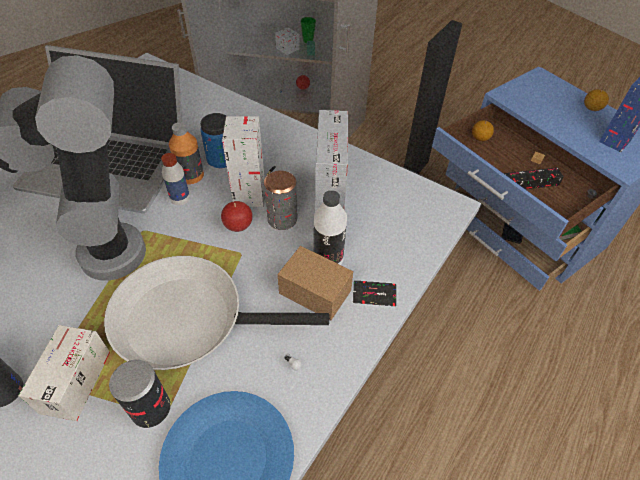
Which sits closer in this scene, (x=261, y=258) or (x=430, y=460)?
(x=261, y=258)

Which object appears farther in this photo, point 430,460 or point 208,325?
point 430,460

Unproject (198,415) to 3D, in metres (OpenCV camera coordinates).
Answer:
(-0.200, 0.289, 0.826)

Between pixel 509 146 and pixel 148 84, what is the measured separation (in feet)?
3.786

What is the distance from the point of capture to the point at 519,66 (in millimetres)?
2725

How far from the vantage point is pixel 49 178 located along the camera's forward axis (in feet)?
3.833

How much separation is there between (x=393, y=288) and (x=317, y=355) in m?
0.211

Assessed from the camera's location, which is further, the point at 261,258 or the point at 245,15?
the point at 245,15

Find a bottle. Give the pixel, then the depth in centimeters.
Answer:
[174,180], 107.9 centimeters

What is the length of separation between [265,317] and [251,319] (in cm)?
2.6

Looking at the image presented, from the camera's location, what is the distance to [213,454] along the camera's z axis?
796 mm

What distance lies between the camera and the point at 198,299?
97.6cm

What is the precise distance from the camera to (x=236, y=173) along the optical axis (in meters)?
1.057

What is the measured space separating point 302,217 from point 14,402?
636 millimetres

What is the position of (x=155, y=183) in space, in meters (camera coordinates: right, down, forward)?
(-0.381, -0.131, 1.164)

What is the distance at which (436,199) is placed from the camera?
1.164 meters

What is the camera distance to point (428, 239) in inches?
42.83

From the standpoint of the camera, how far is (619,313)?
1.749 m
